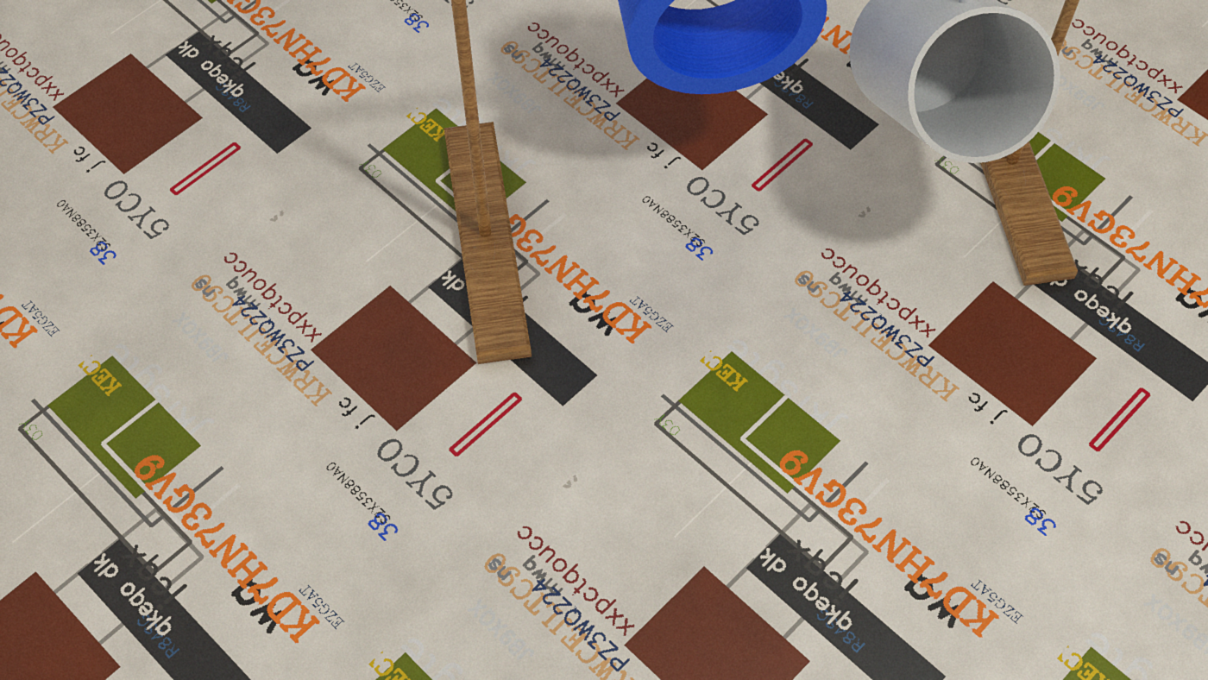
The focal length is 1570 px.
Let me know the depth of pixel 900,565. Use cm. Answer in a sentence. In this image, the depth of pixel 900,565 is roughly 81.2 cm.
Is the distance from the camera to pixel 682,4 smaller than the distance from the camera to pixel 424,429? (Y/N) N
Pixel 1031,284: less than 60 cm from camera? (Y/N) N
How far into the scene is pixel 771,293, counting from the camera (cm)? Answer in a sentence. From the viewpoint of this photo, pixel 771,293 is 89.4 cm away.
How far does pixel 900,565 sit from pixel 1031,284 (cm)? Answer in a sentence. Measured point to point, pixel 1031,284 and pixel 900,565 are 19.3 cm apart.
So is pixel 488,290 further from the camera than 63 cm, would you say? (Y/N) Y
